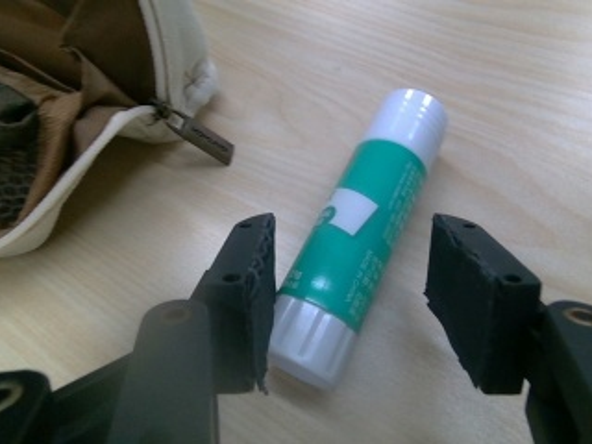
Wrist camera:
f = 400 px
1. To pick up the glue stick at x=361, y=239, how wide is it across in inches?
0.9
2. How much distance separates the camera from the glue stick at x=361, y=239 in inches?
4.4
